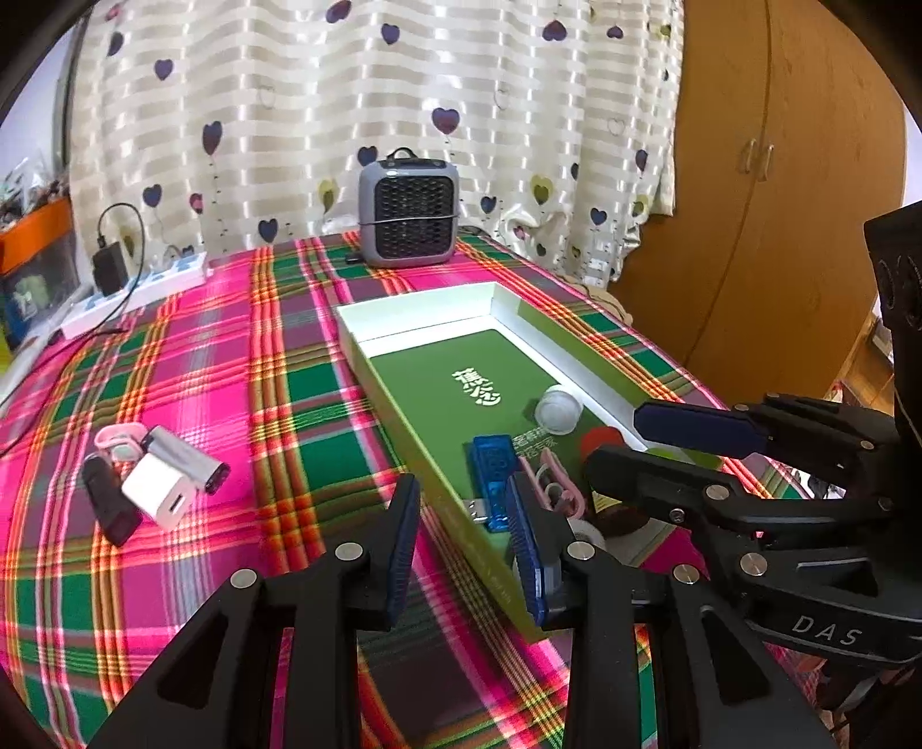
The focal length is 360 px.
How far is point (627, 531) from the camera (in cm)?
14.9
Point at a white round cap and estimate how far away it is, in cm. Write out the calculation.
Location: (558, 409)
Edge pixels: (538, 401), (579, 421)
Size in the image = √((579 - 538)² + (421 - 401)²) = 46 px
True size ≈ 2.9 cm
Depth = focal length · true size / size in the image = 360 · 2.9 / 46 = 22.7 cm
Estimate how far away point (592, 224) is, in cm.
83.6
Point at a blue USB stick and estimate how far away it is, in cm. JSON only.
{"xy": [490, 479], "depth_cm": 17.5}
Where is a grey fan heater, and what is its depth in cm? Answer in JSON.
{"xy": [410, 214], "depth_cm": 36.4}
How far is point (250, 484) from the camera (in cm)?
17.0
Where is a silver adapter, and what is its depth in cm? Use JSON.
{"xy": [185, 456], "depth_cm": 16.3}
